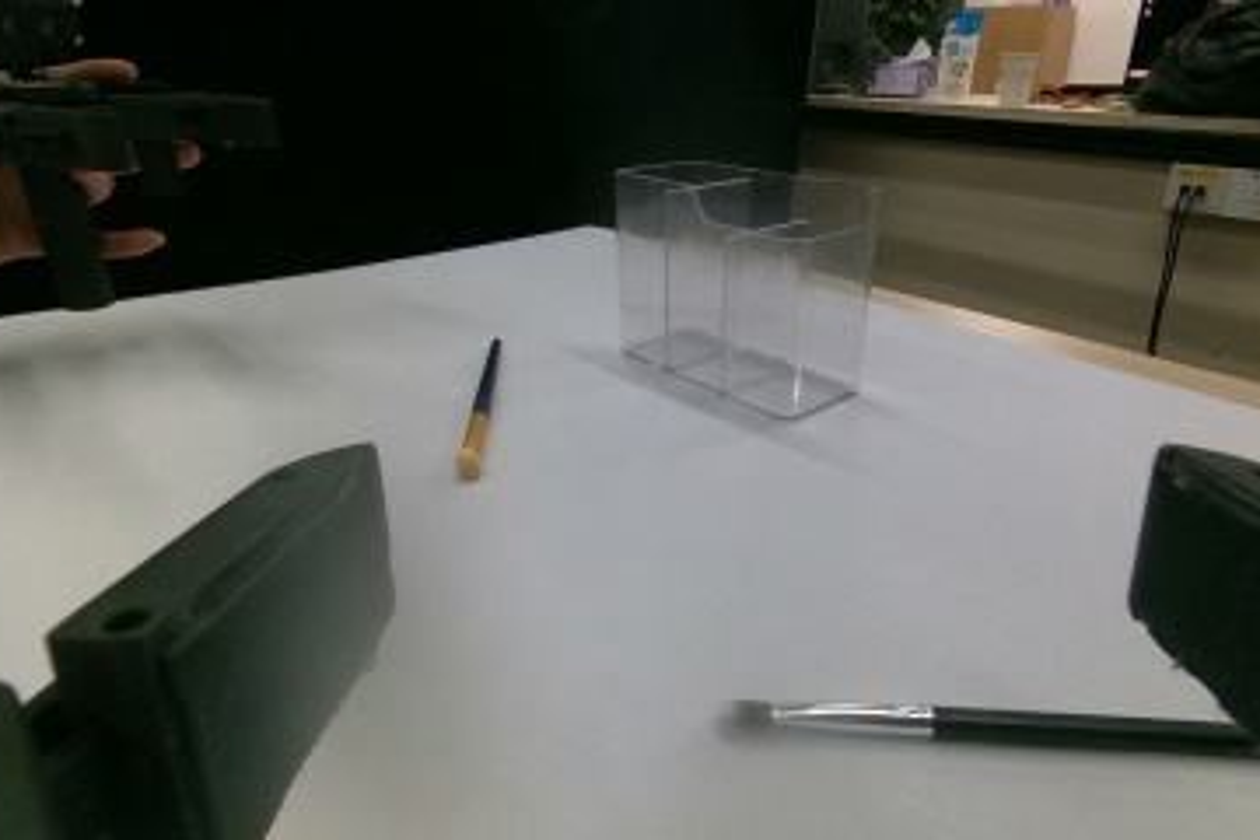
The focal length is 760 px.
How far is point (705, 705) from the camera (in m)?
0.200
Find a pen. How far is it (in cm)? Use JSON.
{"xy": [470, 453], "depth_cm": 30.5}
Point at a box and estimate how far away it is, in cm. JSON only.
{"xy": [743, 239], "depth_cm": 33.5}
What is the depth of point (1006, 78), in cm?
151.2
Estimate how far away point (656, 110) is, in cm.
110.6
